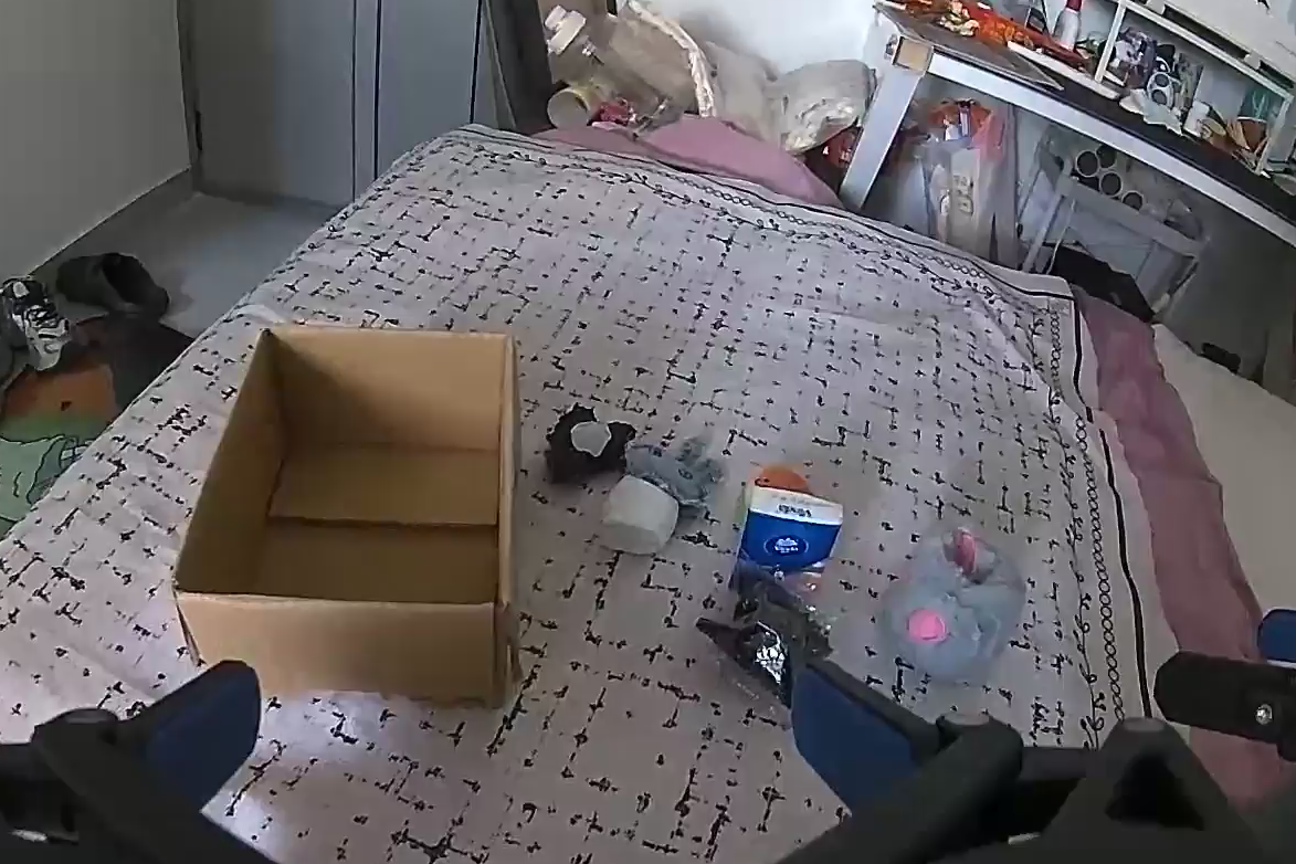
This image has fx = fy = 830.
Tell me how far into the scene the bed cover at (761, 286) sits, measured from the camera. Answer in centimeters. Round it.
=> Around 72 cm.
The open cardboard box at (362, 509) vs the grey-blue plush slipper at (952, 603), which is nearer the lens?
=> The grey-blue plush slipper.
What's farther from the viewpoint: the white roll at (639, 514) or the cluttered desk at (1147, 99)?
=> The cluttered desk is the more distant one.
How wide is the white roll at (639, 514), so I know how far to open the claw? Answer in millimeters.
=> About 46 mm, judging by the image.
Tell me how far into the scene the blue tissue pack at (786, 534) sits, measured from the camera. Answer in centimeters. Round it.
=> It's about 42 cm away.
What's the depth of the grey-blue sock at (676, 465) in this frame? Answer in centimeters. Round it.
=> The grey-blue sock at (676, 465) sits about 51 cm away.
